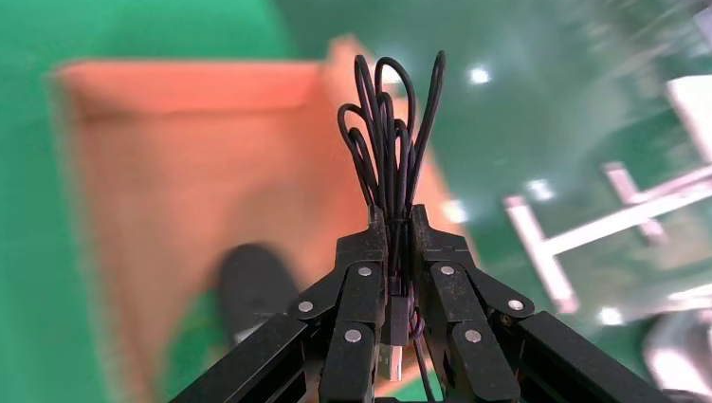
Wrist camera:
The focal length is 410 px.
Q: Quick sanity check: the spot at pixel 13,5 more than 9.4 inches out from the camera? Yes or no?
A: Yes
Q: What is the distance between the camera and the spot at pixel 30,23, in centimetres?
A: 40.4 centimetres.
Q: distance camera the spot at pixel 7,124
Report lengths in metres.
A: 0.355 metres, roughly.
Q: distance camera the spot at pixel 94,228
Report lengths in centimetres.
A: Approximately 34.1 centimetres.
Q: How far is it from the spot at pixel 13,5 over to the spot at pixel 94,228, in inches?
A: Close to 9.6 inches.
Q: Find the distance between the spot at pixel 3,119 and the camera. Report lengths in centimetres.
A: I'd estimate 35.5 centimetres.
